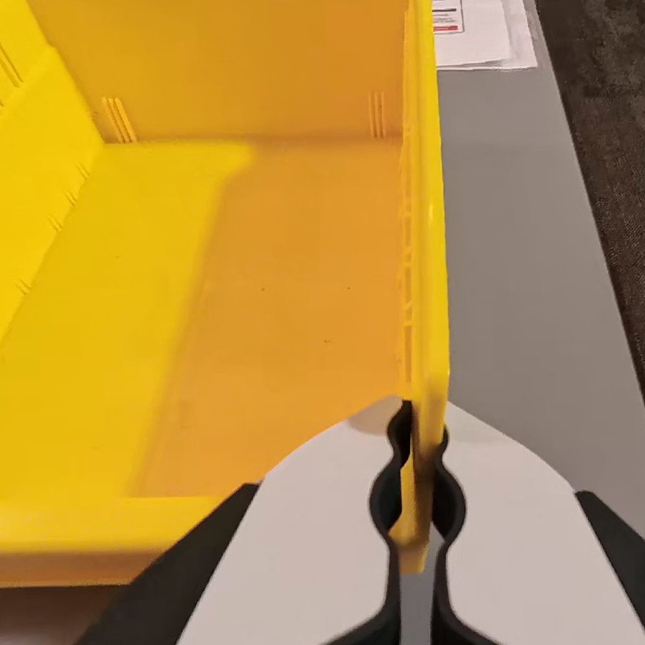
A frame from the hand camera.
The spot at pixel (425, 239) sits 5.2 in from the camera.
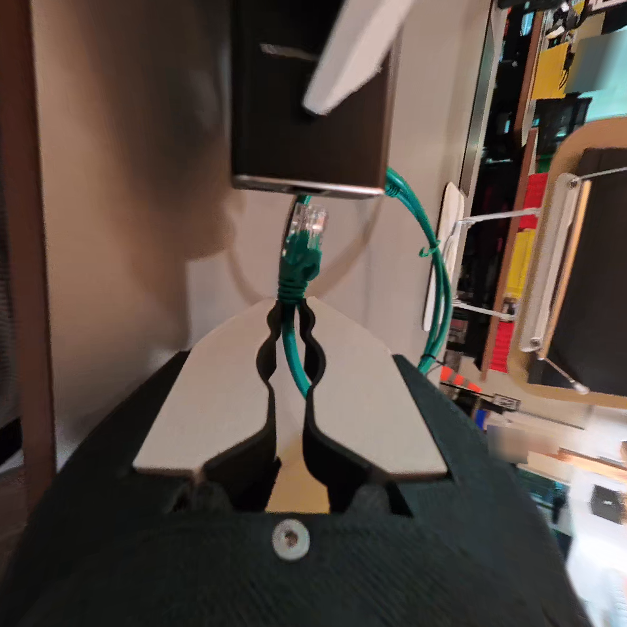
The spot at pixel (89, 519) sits 2.1 in from the camera.
